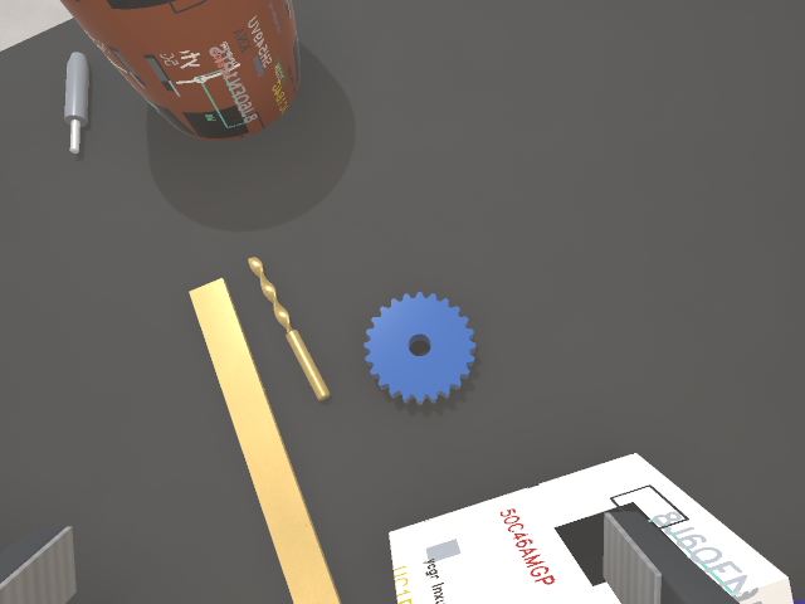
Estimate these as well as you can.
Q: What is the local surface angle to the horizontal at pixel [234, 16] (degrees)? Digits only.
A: 88
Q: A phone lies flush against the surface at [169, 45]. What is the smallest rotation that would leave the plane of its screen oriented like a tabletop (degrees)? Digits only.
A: 88
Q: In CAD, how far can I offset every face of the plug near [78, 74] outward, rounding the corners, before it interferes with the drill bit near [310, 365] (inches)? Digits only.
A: 4.3
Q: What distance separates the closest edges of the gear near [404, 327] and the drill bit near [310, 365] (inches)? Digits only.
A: 0.8
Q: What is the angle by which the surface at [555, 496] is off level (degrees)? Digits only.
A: 63
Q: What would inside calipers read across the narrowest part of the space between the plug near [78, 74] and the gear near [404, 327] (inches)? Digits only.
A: 6.9
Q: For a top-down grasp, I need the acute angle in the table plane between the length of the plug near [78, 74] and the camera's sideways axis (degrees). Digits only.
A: 82
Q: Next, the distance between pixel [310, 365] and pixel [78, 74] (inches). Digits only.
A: 7.8
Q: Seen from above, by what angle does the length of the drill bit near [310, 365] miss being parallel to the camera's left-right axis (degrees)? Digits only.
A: 61
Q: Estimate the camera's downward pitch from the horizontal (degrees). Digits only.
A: 72
